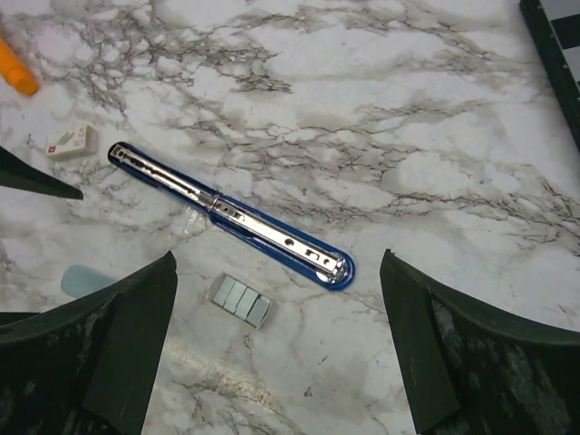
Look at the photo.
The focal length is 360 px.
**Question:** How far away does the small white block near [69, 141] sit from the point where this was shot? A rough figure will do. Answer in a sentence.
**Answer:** That's 0.41 metres.

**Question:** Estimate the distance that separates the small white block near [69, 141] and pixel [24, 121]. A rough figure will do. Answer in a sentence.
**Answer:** It comes to 0.10 metres.

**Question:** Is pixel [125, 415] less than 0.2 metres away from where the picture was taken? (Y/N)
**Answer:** Y

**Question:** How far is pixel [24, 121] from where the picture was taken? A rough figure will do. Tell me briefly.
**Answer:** Close to 0.46 metres.

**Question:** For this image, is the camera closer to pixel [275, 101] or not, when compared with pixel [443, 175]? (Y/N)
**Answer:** N

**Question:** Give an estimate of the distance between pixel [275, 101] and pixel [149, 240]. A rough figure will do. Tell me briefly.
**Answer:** Roughly 0.20 metres in a straight line.

